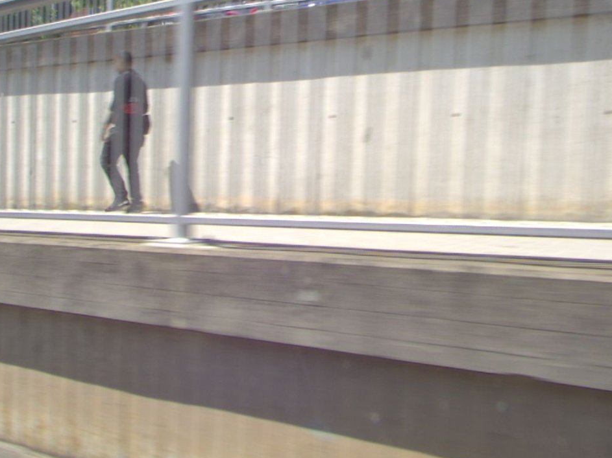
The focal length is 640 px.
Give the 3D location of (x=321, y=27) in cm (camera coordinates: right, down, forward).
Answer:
(6, -80, 260)

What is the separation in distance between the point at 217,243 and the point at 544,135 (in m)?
3.60

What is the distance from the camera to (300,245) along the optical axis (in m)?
3.18

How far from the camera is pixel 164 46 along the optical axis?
9.69ft

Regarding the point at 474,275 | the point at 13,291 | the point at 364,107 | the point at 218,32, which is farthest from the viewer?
the point at 364,107

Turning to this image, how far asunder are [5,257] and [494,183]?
13.6 ft

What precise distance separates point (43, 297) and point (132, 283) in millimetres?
606

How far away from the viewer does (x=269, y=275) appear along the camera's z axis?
257 cm

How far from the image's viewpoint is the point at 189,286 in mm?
2736

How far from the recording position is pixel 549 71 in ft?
18.2

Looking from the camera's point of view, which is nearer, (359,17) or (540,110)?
(359,17)

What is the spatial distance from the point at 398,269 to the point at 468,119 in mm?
3870

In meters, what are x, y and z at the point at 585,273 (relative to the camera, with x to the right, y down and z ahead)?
(0.94, 0.14, 2.22)

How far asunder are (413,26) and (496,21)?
29 centimetres

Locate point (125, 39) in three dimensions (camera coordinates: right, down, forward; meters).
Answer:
(-0.89, -0.90, 3.07)

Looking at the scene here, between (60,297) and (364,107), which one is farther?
(364,107)

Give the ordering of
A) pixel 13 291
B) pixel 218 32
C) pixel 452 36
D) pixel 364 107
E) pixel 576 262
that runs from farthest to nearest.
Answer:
pixel 364 107 > pixel 13 291 > pixel 218 32 > pixel 576 262 > pixel 452 36

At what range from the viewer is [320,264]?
8.18ft

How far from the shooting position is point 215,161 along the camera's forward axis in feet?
9.39

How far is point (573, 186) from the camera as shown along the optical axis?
5.52 metres

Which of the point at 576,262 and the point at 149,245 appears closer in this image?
the point at 576,262

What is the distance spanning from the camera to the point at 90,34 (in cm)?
321

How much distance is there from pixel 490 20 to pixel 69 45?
216cm
